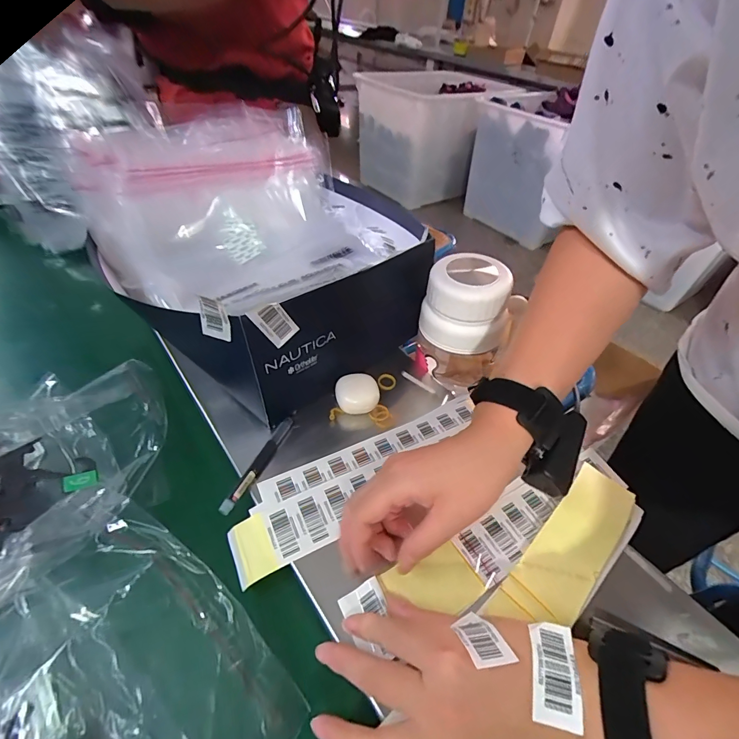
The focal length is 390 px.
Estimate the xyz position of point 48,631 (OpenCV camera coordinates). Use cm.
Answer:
(-22.5, 18.3, 27.0)

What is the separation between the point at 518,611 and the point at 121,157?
0.56 metres

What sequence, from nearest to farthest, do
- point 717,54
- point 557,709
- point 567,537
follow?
point 717,54
point 557,709
point 567,537

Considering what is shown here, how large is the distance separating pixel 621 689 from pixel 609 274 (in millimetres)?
266

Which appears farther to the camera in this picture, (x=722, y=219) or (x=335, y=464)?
(x=335, y=464)

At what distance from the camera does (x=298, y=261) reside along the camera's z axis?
0.52m

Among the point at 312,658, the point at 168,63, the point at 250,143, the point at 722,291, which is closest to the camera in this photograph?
the point at 312,658

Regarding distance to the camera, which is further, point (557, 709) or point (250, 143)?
point (250, 143)

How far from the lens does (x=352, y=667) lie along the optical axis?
0.809 feet

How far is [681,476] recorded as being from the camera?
47.9 centimetres

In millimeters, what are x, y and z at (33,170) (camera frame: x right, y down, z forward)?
(-478, -283, 549)

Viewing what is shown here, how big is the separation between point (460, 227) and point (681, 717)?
2286mm

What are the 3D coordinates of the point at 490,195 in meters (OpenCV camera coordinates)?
(0.652, -0.933, 2.073)

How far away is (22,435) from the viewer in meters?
0.39

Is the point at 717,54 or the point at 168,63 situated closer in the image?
the point at 717,54

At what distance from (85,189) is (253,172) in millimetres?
191

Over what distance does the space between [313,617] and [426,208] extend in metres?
2.32

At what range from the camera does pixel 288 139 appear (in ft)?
1.76

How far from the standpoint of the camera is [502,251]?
213.1 centimetres

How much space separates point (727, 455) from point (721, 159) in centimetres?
40.7

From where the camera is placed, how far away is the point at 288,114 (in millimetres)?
522

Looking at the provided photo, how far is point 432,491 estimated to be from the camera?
0.27 m

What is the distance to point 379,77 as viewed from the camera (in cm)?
186.0
